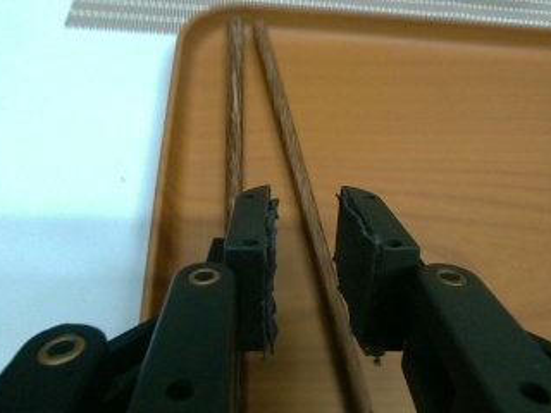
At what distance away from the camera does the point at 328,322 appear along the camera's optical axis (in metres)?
0.128

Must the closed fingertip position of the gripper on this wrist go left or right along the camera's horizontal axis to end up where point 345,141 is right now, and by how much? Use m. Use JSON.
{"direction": "right", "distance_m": 0.023}

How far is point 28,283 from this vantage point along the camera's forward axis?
4.92 inches

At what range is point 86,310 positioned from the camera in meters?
0.123

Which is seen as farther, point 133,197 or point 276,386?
point 133,197

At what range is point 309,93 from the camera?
0.593 feet

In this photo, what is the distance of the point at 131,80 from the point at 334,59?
0.103 metres

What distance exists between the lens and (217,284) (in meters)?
0.070

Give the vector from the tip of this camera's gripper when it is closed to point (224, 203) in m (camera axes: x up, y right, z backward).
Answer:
(0.008, -0.028, -0.033)

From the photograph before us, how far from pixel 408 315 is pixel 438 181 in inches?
4.04

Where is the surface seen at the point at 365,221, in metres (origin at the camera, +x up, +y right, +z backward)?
(-0.003, 0.021, -0.086)

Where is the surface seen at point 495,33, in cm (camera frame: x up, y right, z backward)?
(10.0, 12.7, -21.6)

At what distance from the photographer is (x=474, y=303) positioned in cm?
6.5

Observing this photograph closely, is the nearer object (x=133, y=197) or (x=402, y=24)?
(x=133, y=197)

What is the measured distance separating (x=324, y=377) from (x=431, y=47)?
18.7cm

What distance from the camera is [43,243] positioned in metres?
0.132

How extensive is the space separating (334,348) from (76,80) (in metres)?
0.162

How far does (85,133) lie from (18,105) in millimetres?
33

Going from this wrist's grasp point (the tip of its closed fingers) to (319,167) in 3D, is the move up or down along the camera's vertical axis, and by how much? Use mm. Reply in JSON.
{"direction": "up", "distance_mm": 23}

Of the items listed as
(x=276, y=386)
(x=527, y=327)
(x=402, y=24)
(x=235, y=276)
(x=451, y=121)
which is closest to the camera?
(x=235, y=276)

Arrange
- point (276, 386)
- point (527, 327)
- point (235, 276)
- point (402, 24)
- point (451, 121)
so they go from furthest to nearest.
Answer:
1. point (402, 24)
2. point (451, 121)
3. point (527, 327)
4. point (276, 386)
5. point (235, 276)

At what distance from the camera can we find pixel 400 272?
3.04 inches

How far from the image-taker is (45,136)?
154 millimetres

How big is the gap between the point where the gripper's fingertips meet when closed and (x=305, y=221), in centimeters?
3.4

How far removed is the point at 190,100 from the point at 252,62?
0.041m

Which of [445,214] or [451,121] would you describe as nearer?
[445,214]

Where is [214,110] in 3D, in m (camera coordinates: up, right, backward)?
(0.043, -0.028, -0.168)
